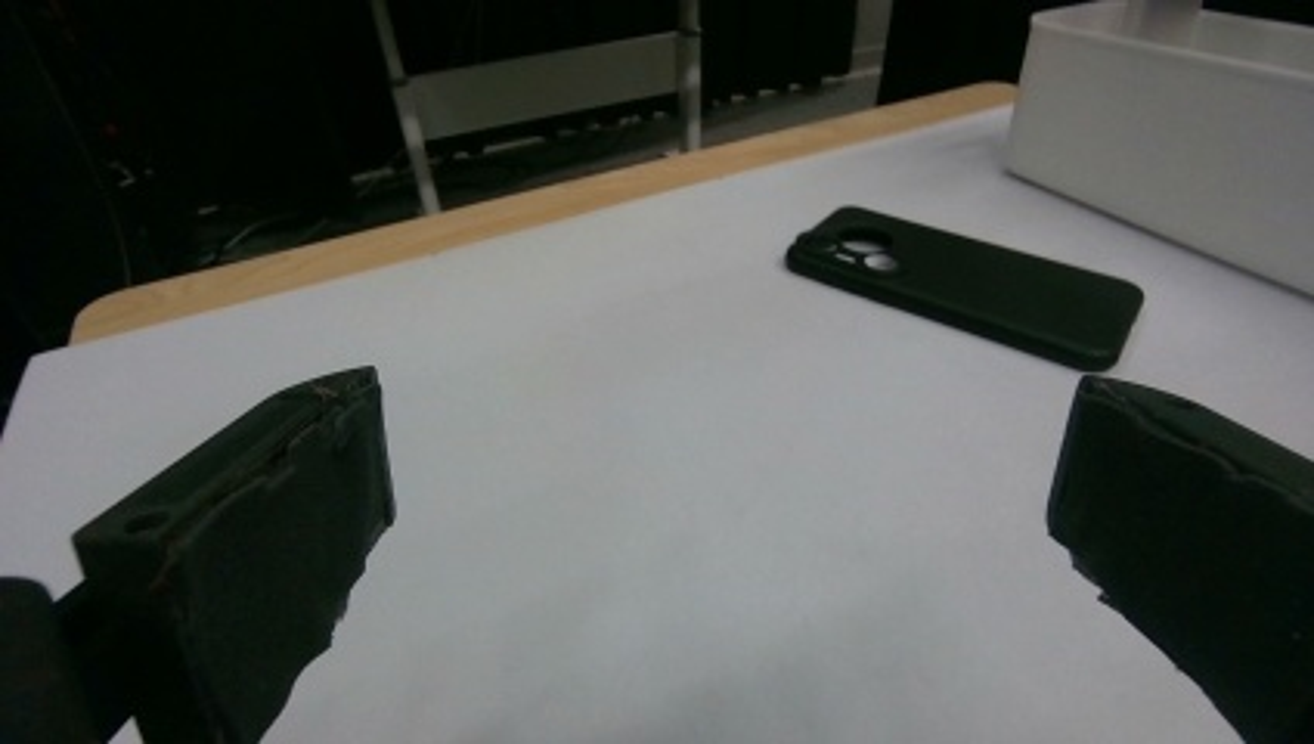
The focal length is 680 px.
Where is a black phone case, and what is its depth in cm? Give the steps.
Location: (1042, 305)
Opposite edges: (817, 230), (1126, 333)
Span in pixels = √((1126 - 817)² + (333 - 230)²) = 326 px
Real span ≈ 15.6 cm
Distance from the camera = focal length · real span / span in pixels = 680 · 15.6 / 326 = 32.5 cm
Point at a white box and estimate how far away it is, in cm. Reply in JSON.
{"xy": [1160, 125], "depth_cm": 35.8}
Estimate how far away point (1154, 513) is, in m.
0.074
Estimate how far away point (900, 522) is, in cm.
23.5
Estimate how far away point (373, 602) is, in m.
0.216
